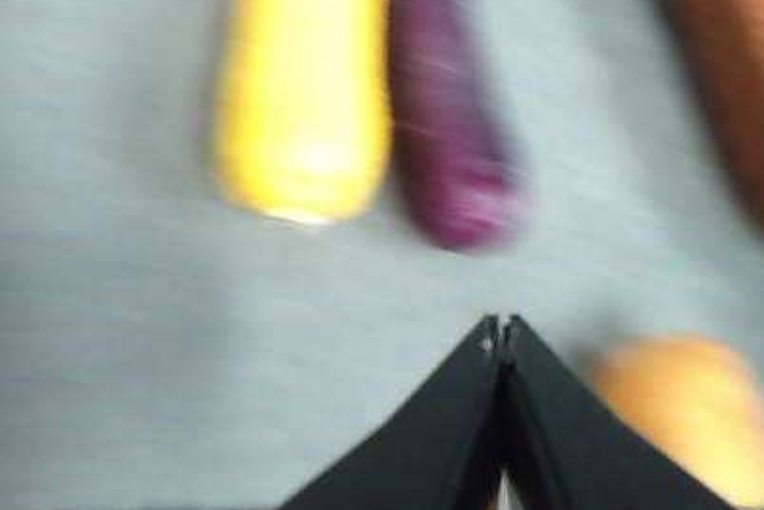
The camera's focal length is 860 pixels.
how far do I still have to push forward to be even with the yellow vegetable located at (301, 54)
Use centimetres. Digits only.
14.1
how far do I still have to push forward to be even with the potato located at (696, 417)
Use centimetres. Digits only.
11.0
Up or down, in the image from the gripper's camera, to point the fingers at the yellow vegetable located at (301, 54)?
up
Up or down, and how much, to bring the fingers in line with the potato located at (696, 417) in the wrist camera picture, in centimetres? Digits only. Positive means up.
-9.4
